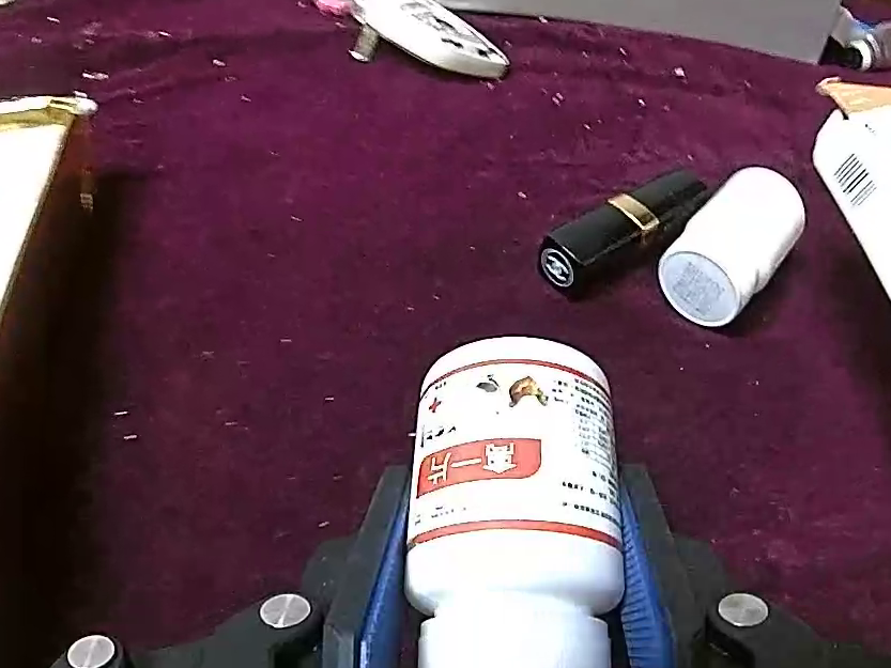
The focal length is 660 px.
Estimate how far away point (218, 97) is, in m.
0.272
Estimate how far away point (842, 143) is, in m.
0.174
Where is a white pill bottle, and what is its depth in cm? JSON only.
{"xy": [513, 570], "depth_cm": 8.6}
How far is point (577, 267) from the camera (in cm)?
20.2
